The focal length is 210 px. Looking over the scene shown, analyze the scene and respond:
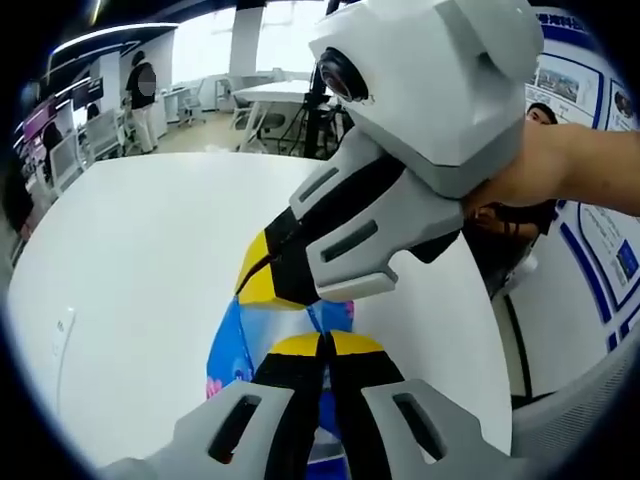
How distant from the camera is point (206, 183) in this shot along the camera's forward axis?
323 millimetres

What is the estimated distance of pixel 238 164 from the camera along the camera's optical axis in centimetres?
38.1

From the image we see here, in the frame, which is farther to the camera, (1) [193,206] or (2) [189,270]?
(1) [193,206]

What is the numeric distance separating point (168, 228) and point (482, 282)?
463 mm

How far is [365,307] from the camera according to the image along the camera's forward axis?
0.206 meters

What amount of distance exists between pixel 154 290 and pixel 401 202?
253mm

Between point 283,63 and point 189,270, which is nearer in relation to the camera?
point 189,270

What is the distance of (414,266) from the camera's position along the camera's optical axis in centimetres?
25.4

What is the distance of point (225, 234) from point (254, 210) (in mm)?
59

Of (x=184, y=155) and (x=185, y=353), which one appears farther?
(x=184, y=155)

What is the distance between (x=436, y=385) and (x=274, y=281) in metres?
0.186

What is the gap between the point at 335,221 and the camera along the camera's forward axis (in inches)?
4.32

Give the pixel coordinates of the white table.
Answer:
(141, 271)

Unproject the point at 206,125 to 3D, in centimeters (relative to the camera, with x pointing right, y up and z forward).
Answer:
(-219.5, 204.2, 297.0)

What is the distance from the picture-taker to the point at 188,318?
0.164 metres

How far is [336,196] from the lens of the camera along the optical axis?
0.347ft

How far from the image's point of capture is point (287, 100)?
146.0cm

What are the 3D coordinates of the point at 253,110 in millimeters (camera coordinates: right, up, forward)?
(-673, 1159, 1580)
